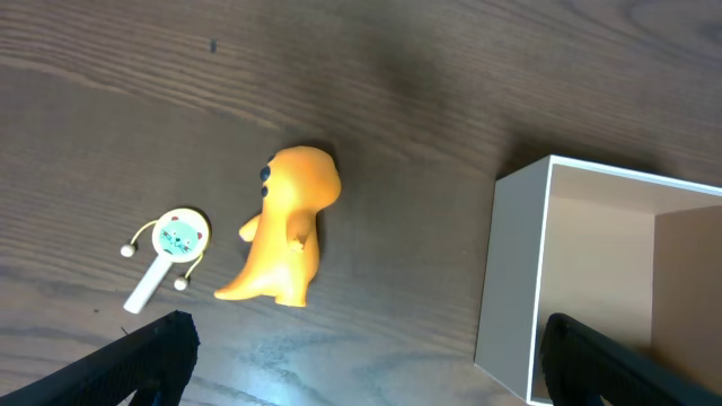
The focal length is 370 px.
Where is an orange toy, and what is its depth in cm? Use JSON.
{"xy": [299, 175], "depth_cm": 30.7}
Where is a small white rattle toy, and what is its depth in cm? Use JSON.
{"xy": [182, 230], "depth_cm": 34.2}
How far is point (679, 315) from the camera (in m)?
0.344
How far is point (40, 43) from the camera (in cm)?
36.5
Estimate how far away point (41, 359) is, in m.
0.322
